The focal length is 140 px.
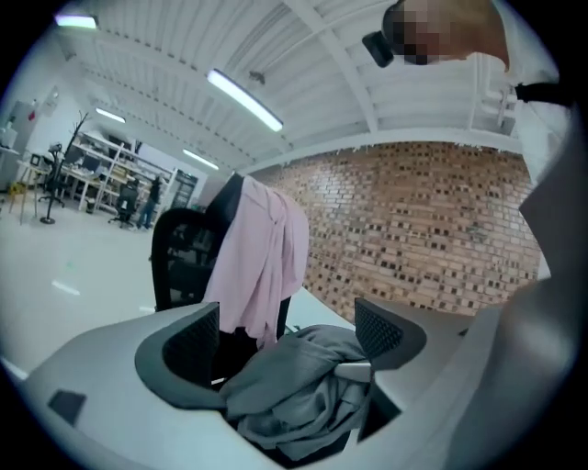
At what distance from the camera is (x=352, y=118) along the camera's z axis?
5.093 ft

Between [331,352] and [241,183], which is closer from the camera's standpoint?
[331,352]

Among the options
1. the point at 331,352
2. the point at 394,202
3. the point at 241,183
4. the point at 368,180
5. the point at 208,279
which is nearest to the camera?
the point at 331,352

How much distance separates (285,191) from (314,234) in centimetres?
100.3

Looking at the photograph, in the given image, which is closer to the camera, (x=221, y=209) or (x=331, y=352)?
(x=331, y=352)

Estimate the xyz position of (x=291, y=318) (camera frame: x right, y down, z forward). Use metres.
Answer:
(0.005, 0.680, 0.985)

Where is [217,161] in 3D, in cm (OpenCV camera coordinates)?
(-249.9, -240.2, 408.9)

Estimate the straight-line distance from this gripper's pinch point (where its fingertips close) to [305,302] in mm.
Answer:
1312

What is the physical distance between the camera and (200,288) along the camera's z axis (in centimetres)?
28.7

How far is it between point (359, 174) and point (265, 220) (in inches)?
58.90

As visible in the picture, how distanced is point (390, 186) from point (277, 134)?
2.30m

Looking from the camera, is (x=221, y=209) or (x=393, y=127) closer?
(x=221, y=209)

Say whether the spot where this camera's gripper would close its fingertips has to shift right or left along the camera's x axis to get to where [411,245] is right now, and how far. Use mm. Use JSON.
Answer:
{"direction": "right", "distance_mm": 981}

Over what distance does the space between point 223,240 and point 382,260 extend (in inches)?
48.44

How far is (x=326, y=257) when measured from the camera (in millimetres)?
1422

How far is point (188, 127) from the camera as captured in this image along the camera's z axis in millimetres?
2548

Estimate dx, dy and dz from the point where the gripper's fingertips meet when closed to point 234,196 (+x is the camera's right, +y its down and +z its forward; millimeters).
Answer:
(-144, -138, 207)

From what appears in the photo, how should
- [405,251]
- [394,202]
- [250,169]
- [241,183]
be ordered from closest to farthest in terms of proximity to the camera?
[241,183]
[405,251]
[394,202]
[250,169]

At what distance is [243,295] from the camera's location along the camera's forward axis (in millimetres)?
305

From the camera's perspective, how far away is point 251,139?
2.77 meters

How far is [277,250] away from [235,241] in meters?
0.13

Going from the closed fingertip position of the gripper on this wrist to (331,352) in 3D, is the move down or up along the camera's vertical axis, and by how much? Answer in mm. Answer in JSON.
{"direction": "down", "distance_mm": 141}

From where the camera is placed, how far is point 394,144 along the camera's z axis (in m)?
1.21

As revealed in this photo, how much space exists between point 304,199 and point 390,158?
46.33 inches

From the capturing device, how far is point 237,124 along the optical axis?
91.81 inches

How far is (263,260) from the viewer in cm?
35.1

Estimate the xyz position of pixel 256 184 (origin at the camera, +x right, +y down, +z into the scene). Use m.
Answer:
(-0.101, -0.139, 0.392)
